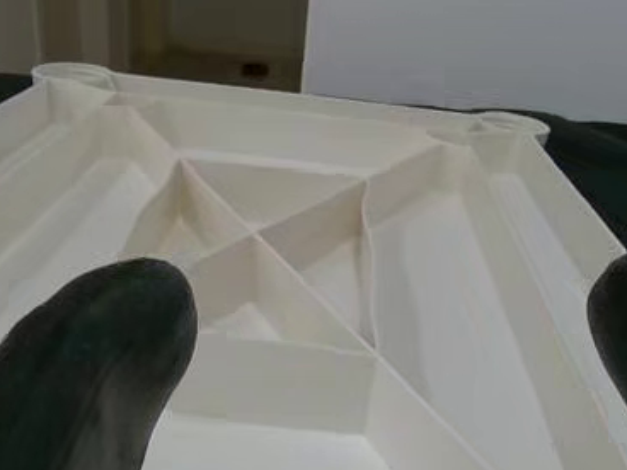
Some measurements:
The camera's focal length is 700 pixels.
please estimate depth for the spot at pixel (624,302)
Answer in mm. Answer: It's 90 mm away.
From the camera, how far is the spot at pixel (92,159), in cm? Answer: Somewhere near 39.8 cm.
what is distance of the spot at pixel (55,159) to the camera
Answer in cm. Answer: It's about 36.2 cm away.
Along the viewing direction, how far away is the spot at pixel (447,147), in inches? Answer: 16.2 in.
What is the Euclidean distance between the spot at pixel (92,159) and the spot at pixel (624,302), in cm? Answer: I get 35.4 cm.
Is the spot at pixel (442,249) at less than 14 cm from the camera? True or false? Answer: false
